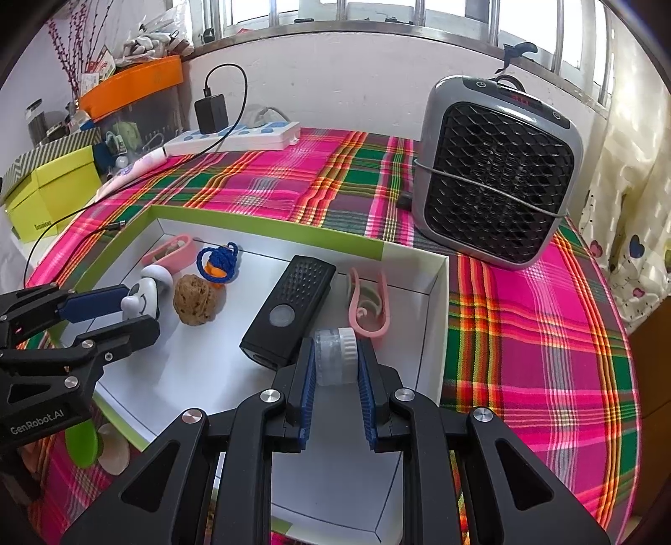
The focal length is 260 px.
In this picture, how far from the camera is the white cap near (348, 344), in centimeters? 10.6 cm.
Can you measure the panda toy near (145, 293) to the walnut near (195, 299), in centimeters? 4.0 cm.
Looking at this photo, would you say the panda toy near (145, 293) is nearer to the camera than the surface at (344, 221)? Yes.
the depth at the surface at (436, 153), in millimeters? 142 mm.
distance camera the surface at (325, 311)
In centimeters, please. 15.0 cm.
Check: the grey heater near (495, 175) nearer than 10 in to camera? Yes.
